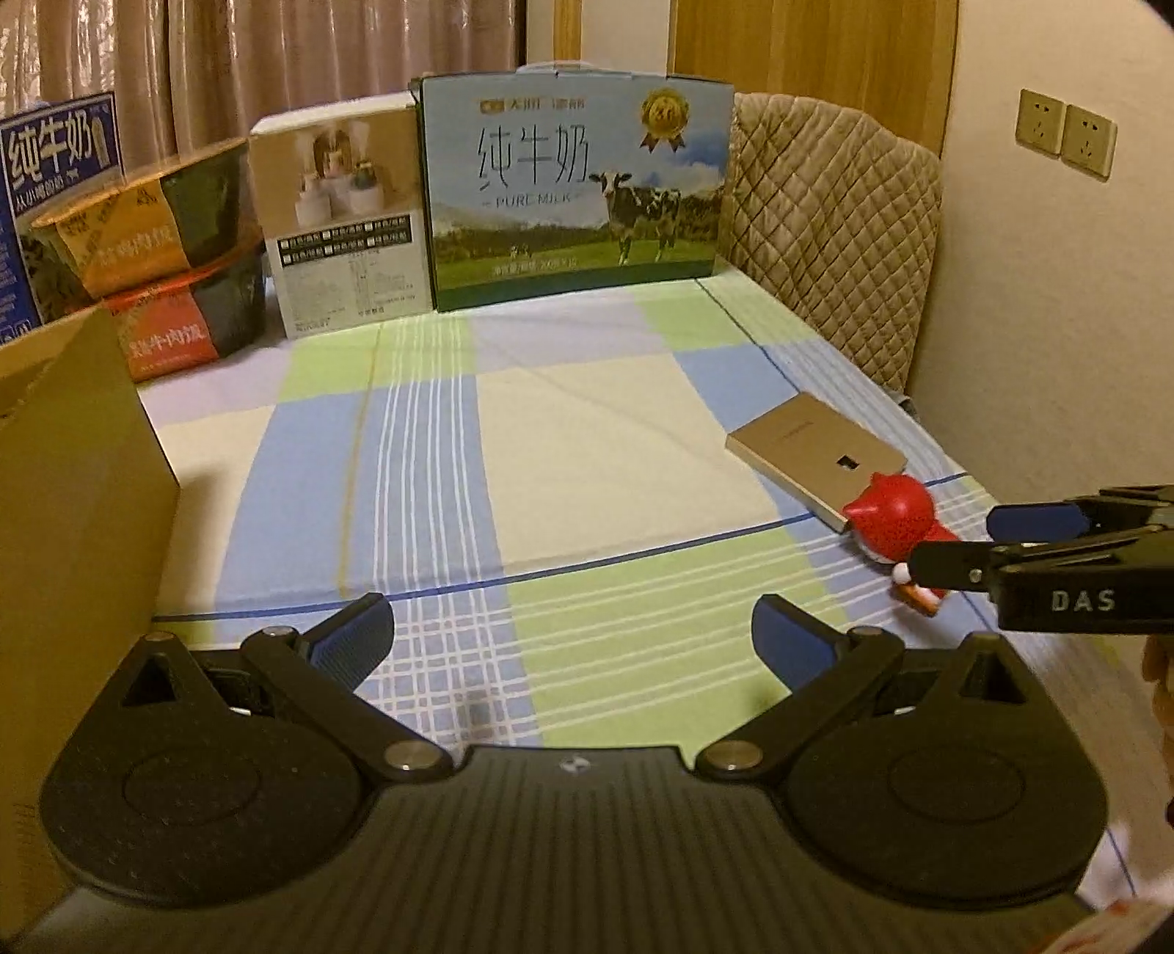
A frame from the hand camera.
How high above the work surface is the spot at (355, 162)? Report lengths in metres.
Its height is 0.138 m.
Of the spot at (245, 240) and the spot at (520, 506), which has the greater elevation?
The spot at (245, 240) is higher.
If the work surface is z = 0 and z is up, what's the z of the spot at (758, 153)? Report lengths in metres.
Its height is 0.120 m.
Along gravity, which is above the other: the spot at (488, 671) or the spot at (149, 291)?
It's the spot at (149, 291).
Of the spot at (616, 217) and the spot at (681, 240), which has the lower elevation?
It's the spot at (681, 240).
